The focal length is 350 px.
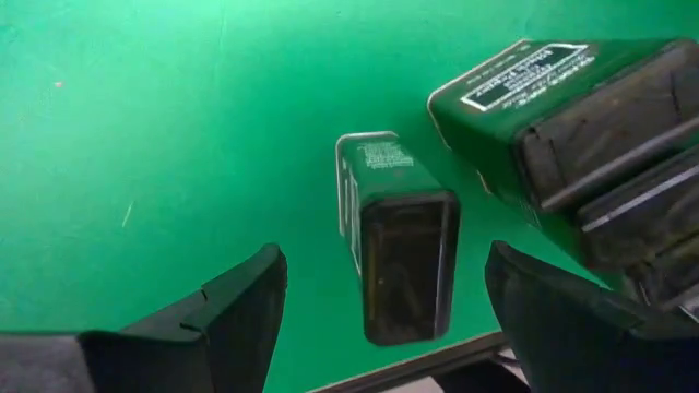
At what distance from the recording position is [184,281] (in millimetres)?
202

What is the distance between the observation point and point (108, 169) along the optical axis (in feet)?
0.562

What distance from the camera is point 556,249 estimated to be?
22.1 centimetres

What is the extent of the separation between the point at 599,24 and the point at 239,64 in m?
0.171

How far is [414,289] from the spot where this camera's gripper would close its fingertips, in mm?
15

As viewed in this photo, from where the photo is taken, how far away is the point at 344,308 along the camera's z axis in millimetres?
223

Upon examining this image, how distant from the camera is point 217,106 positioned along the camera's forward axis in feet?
0.540

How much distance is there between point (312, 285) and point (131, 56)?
0.486ft

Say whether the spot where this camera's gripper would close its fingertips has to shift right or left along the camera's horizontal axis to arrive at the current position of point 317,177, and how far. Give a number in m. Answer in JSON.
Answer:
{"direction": "left", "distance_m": 0.029}

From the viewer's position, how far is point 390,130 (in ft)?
0.584

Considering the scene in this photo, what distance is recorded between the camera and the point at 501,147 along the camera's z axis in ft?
0.370

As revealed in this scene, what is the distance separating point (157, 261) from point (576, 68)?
0.697ft

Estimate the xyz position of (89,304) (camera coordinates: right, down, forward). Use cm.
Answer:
(-15.2, 6.0, 20.2)

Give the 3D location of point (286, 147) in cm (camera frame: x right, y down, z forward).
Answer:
(-3.3, -2.6, 17.6)

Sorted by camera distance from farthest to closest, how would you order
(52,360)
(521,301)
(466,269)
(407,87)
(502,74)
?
(466,269), (407,87), (502,74), (521,301), (52,360)

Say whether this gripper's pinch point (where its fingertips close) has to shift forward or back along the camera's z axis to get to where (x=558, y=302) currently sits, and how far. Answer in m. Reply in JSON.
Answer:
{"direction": "back", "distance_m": 0.037}

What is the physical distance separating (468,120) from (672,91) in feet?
0.192

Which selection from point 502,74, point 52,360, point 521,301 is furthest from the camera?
point 502,74

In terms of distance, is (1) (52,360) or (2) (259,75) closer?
(1) (52,360)

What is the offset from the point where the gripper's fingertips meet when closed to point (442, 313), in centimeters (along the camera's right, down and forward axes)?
(2.1, 2.0, 1.2)

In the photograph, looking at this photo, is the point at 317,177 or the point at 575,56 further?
the point at 317,177

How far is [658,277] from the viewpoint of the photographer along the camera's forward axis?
0.128 metres

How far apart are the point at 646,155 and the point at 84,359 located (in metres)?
0.138

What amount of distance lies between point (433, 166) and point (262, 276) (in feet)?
0.425

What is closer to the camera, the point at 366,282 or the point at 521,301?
the point at 521,301

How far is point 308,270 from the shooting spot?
0.208 m

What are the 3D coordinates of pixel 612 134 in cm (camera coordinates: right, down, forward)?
(7.4, -1.9, 10.0)
